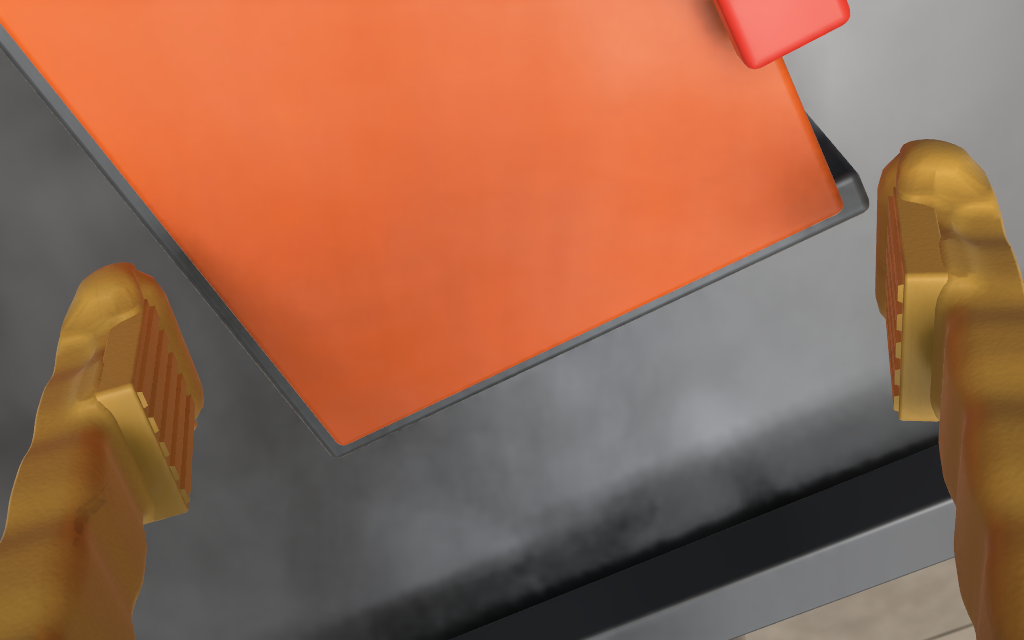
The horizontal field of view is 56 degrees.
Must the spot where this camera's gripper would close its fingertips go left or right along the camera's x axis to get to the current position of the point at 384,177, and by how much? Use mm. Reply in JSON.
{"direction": "left", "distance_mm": 26}

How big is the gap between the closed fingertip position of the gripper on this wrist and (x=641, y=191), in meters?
0.031

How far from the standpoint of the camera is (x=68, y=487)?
0.126 metres

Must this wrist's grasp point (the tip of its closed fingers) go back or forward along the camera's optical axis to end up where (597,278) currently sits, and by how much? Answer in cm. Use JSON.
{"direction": "forward", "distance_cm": 2.0}

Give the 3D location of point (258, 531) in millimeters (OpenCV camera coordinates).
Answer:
(-89, 74, 339)

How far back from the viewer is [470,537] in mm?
340

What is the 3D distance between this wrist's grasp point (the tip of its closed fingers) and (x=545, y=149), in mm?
26

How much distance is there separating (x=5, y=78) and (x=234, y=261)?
11.7 centimetres

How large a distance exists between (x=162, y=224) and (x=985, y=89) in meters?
0.213

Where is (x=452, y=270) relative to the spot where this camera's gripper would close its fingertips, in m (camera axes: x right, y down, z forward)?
(-0.013, -0.003, 0.019)

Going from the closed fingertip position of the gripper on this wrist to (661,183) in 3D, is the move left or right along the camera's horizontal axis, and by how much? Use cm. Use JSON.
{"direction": "right", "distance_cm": 2.7}

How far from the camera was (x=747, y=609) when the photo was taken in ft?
1.035

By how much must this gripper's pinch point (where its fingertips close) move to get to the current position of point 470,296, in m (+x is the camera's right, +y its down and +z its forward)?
(-0.010, 0.002, 0.022)

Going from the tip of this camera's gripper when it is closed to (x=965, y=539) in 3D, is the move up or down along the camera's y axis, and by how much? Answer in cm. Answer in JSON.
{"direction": "down", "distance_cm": 3.1}

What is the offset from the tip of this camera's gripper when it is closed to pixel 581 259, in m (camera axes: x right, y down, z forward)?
(0.013, -0.005, 0.018)

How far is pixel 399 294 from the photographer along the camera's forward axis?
0.651ft

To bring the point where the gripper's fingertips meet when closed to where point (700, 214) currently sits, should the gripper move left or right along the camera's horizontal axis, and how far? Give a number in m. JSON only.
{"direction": "right", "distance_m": 0.036}

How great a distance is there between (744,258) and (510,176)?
51 mm

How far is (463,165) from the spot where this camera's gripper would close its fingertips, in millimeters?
26

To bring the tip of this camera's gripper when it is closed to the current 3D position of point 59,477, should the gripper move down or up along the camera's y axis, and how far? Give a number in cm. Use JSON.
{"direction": "down", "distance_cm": 2.8}
